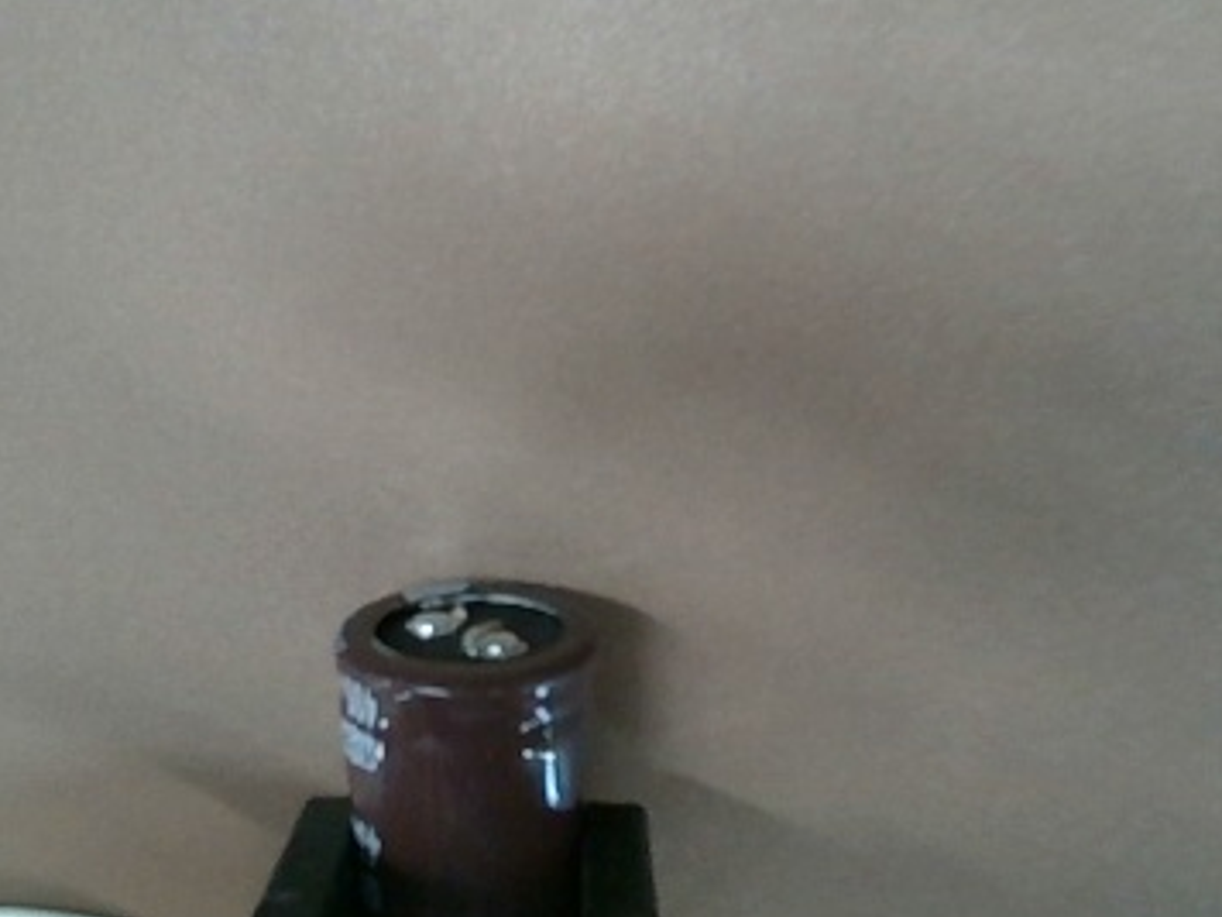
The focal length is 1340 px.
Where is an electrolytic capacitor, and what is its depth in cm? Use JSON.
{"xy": [461, 894], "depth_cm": 14.3}
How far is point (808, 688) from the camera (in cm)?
16.2
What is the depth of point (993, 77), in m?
0.143
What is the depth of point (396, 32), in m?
0.153
